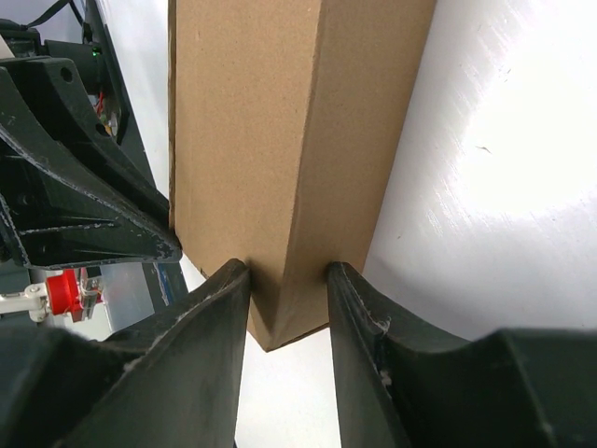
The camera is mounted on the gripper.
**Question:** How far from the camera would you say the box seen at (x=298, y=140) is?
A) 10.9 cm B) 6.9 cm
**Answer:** A)

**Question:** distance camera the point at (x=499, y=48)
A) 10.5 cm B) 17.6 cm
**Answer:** A)

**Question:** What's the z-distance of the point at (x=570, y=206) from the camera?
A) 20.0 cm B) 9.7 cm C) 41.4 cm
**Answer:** B)

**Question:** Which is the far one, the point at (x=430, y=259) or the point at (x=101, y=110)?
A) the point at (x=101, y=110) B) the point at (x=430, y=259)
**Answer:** A)

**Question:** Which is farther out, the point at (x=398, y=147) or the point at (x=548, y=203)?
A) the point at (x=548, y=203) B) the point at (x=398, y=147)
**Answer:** B)

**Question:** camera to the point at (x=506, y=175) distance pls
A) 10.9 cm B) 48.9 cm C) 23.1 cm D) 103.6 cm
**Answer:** A)

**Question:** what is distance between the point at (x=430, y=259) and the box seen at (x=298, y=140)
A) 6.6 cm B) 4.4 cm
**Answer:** A)

